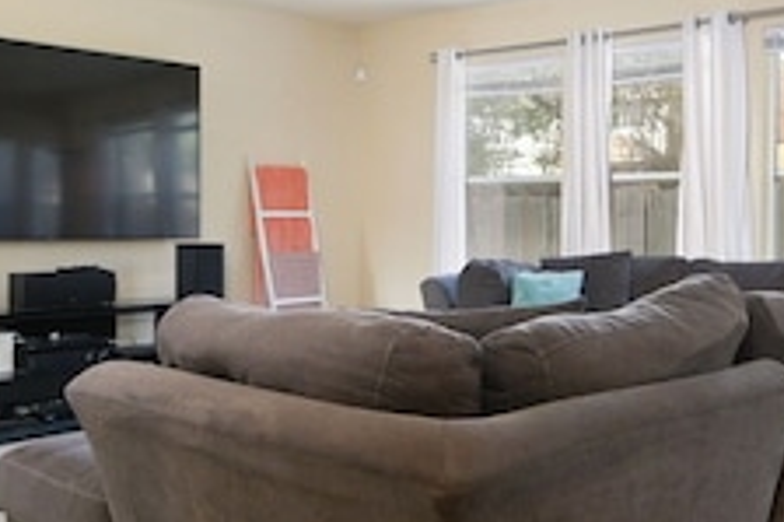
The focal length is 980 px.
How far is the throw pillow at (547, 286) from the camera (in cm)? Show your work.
Edge pixels: (509, 289), (582, 287)
Actual size ≈ 37.3 cm
Size in the image = √((582 - 509)² + (289 - 287)²) = 73 px
Distance from the camera = focal length · actual size / size in the image = 980 · 37.3 / 73 = 500.7 cm
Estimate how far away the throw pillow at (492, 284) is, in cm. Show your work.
Edge pixels: (460, 269), (528, 269)
Actual size ≈ 36.2 cm
Size in the image = 528 - 460 = 68 px
Distance from the camera = focal length · actual size / size in the image = 980 · 36.2 / 68 = 521.7 cm
